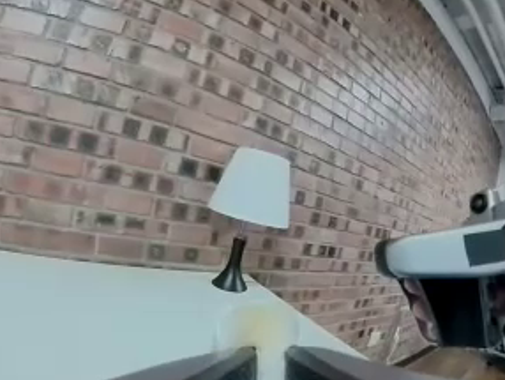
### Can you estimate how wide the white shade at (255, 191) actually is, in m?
0.164

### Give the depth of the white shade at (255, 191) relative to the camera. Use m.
0.619

